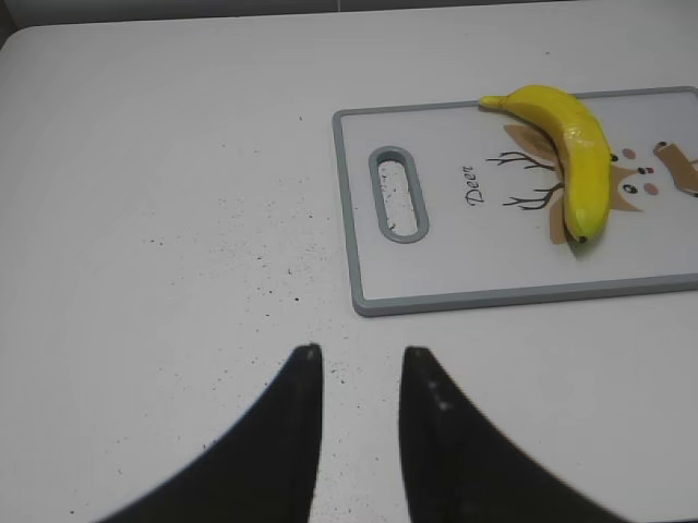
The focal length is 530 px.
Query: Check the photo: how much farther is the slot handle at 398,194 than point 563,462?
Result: The slot handle at 398,194 is 12.9 cm farther back.
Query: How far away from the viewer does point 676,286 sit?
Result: That's 39.3 cm.
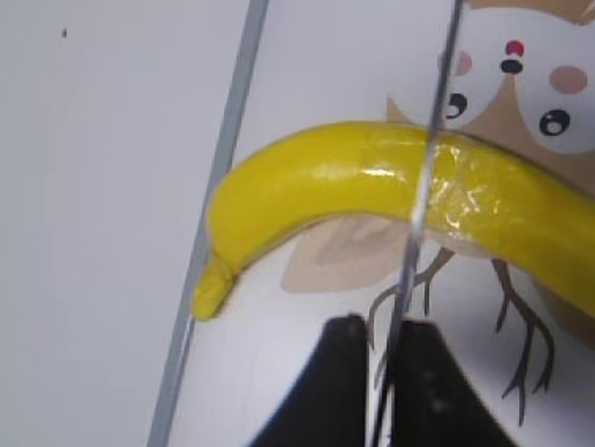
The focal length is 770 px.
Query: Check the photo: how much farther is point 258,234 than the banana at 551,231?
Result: Point 258,234 is 3.9 cm farther back.
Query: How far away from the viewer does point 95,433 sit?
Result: That's 32.6 cm.
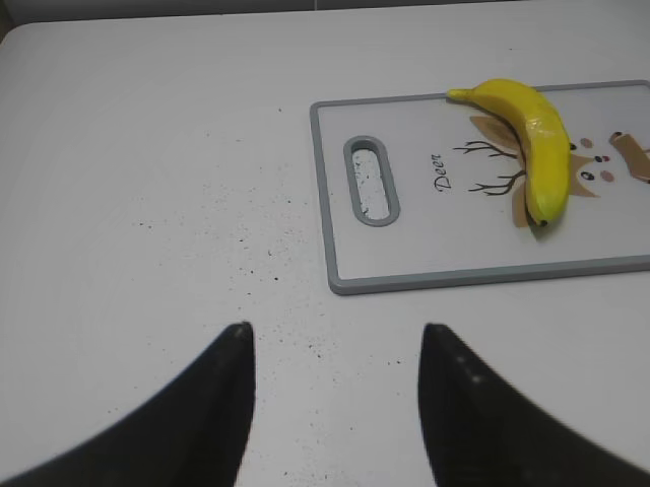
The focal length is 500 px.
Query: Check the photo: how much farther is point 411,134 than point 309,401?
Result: Point 411,134 is 15.0 cm farther back.
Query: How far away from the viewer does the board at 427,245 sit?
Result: That's 40.1 cm.
